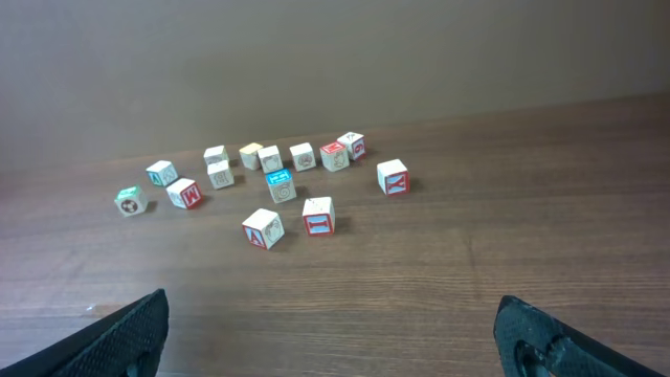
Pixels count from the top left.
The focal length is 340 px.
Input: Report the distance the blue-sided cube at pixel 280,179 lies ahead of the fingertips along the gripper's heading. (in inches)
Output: 12.8 inches
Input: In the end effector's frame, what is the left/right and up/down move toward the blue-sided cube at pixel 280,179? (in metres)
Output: Left: 0.068 metres, down: 0.099 metres
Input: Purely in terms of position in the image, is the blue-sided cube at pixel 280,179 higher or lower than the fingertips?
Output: Higher
